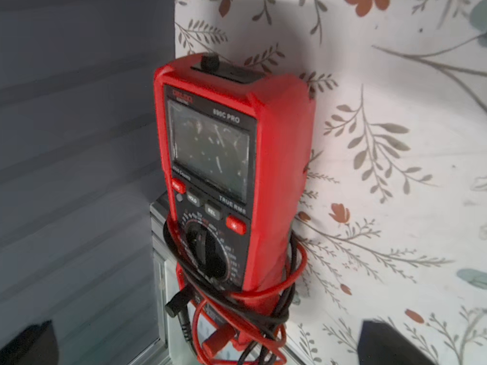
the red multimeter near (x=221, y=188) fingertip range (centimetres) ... 8.3
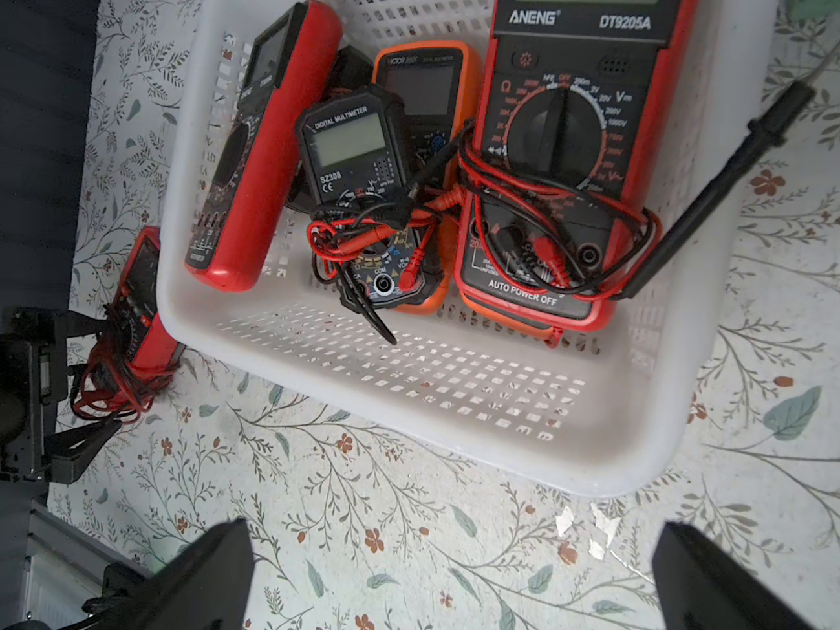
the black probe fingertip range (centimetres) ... 13.9
